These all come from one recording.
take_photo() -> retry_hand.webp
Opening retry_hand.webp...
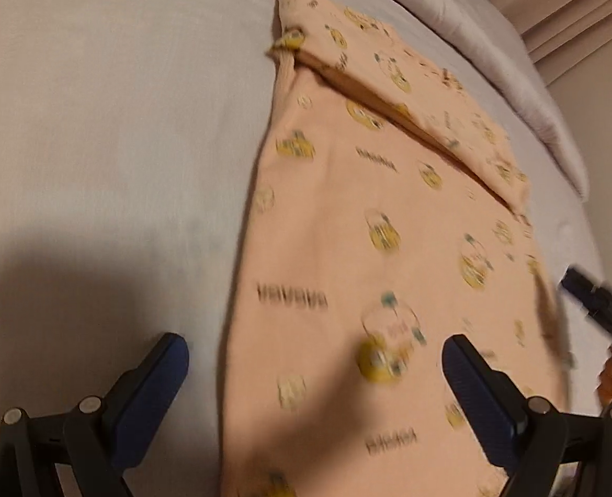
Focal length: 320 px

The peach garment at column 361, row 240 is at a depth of 15.9 cm.
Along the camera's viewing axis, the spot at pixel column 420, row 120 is 22.7 cm out.
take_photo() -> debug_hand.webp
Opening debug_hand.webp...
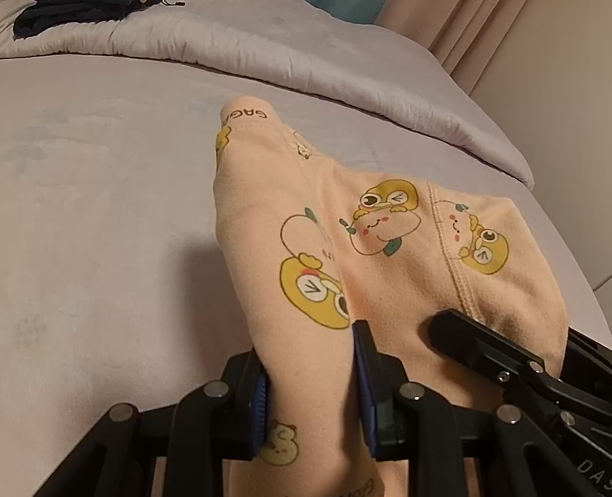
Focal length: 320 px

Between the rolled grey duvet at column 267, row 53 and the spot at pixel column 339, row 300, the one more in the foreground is the spot at pixel column 339, row 300.
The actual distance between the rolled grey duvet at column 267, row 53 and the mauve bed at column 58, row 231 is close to 45.7 cm.
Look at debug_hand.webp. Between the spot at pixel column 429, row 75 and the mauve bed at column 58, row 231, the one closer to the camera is the mauve bed at column 58, row 231.
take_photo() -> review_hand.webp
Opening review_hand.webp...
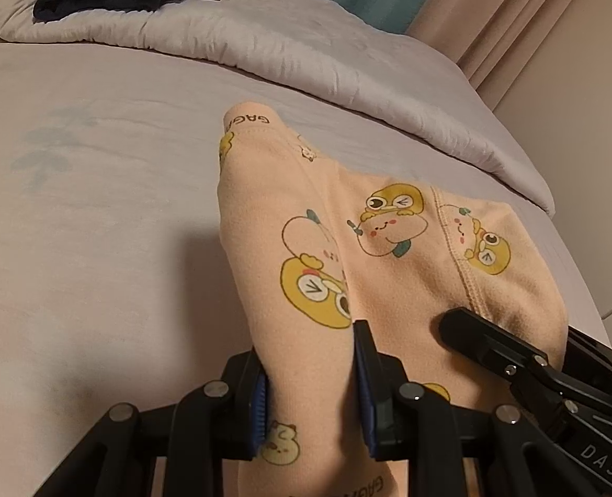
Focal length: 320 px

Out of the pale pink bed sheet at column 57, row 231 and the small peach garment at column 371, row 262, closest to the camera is the small peach garment.
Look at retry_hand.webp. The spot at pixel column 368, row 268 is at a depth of 15.5 cm.
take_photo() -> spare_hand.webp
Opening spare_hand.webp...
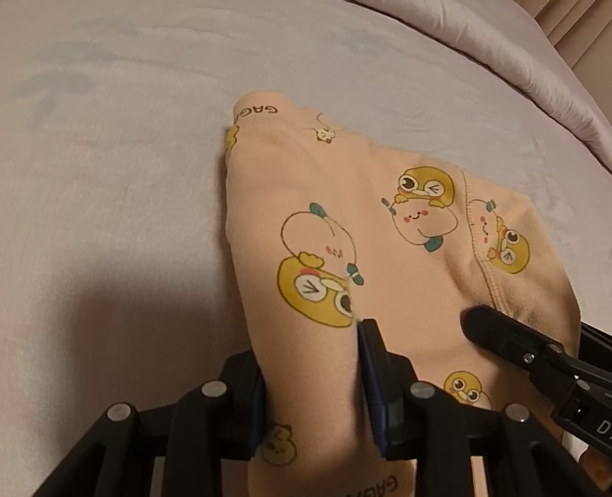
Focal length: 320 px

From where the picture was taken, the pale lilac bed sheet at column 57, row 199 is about 11.6 cm away.
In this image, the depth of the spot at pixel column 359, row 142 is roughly 15.3 cm.
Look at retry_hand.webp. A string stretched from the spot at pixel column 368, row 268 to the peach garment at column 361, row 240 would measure 1.4 cm.
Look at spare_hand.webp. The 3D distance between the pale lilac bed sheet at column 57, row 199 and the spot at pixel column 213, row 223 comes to 8.0 cm.
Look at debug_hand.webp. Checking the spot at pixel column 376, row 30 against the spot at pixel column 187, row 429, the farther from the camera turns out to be the spot at pixel column 376, row 30.
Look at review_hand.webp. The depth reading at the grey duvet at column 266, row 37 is 45.4 cm.
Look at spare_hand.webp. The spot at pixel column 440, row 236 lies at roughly 14.6 cm from the camera.
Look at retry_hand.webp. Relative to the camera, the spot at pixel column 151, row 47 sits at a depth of 12.9 cm.
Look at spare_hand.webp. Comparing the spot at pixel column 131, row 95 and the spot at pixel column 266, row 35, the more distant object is the spot at pixel column 266, row 35.
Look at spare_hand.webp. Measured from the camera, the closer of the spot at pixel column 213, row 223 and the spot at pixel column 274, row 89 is the spot at pixel column 213, row 223.
